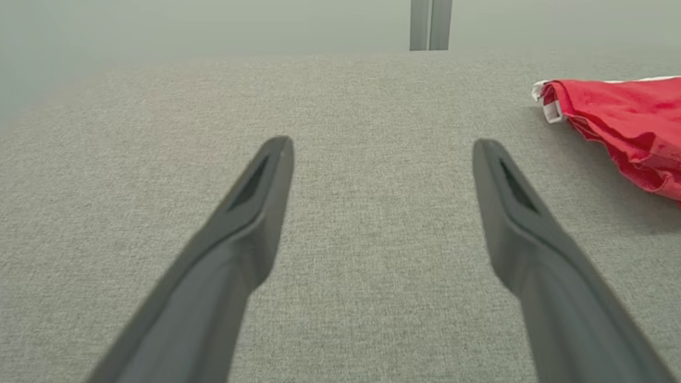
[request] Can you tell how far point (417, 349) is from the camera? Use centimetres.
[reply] 23.4 centimetres
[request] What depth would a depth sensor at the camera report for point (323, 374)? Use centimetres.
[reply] 22.9 centimetres
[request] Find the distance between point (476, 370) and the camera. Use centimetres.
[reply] 22.5 centimetres
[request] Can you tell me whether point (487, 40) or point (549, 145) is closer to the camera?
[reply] Point (549, 145)
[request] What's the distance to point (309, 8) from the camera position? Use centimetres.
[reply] 80.3 centimetres
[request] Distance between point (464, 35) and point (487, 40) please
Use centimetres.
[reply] 4.8 centimetres
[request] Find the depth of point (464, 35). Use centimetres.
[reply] 83.3 centimetres
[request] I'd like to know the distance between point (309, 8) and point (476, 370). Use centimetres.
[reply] 72.7 centimetres
